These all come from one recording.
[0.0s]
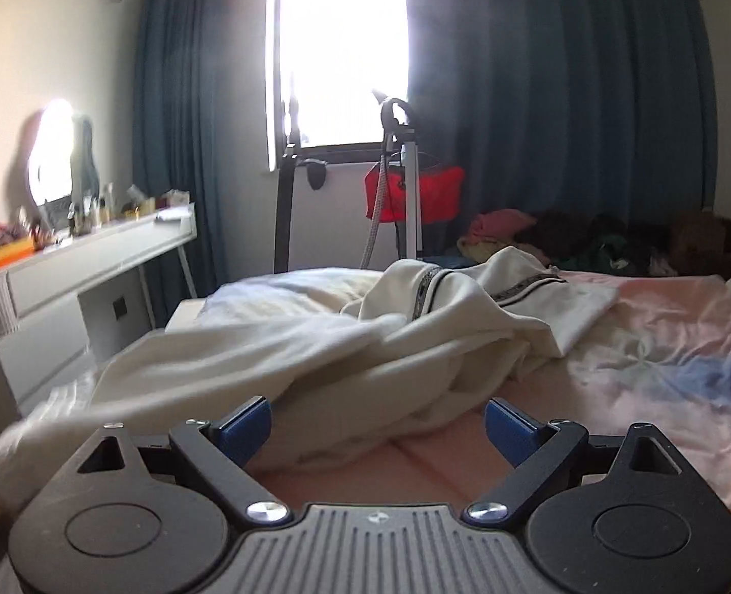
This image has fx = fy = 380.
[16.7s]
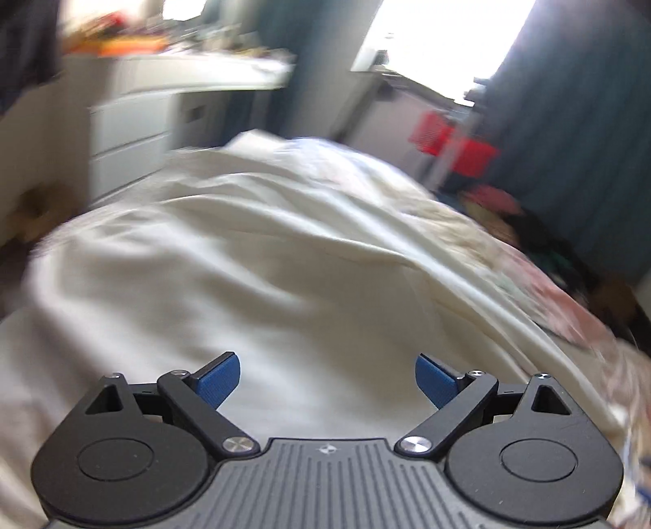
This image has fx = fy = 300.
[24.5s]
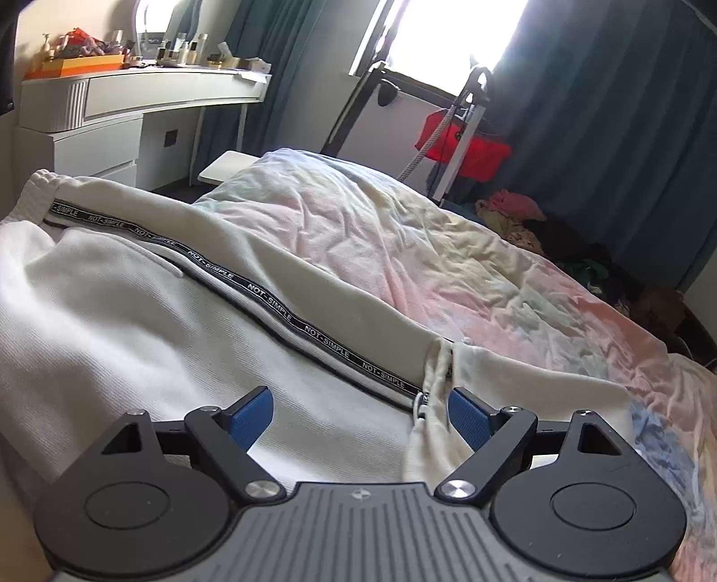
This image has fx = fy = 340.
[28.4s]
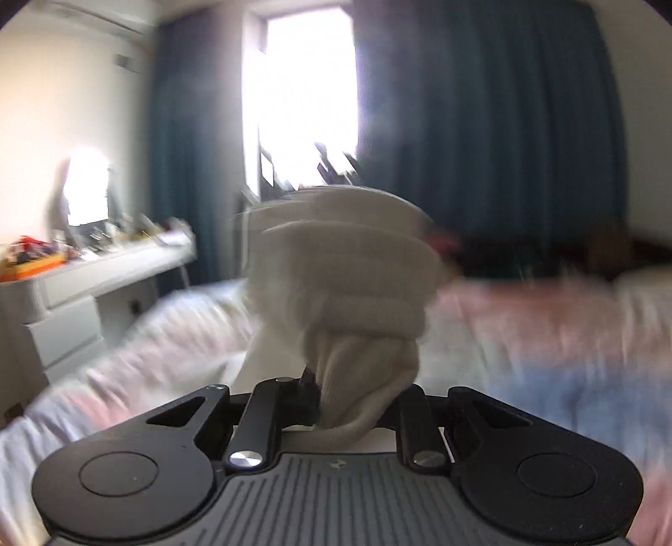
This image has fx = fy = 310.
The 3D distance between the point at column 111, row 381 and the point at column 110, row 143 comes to 6.8 feet.
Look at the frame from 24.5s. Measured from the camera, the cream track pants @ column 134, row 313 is 0.6 feet away.
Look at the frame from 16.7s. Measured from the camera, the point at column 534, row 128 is 4.4 feet away.
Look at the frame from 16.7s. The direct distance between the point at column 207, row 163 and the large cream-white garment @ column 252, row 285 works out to 0.8 feet.
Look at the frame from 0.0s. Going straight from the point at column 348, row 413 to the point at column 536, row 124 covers 5.9 feet.
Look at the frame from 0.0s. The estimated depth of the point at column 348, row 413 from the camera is 0.9 feet.
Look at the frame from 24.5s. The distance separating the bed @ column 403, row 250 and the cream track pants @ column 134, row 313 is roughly 1.3 feet.
